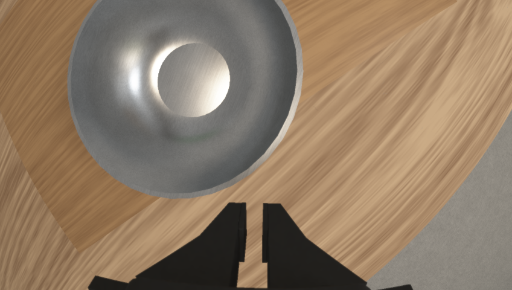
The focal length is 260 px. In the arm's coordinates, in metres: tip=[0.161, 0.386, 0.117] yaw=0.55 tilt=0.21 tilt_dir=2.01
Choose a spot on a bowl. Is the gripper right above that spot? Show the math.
Bowl: pixel (184, 90)
Spot straight below the gripper: (255, 167)
Offset right in the picture ≈ -0.050 m
Offset up in the picture ≈ 0.056 m
Picture right, in the arm's axes = (cos(yaw), sin(yaw)) = (cos(0.55), sin(0.55)) = (0.853, 0.523)
Picture up, in the arm's axes = (-sin(yaw), cos(yaw)) = (-0.523, 0.853)
Move = offset right × picture right + offset up × picture up = -0.050 × (0.853, 0.523) + 0.056 × (-0.523, 0.853) = (-0.072, 0.022) m
Goal = tip + move = (0.161, 0.386) + (-0.072, 0.022) = (0.089, 0.408) m
Length of the move = √((-0.072)² + 0.022²) = 0.075 m
Lined up (within 0.02 m)? 0.075 ≥ 0.02, so no
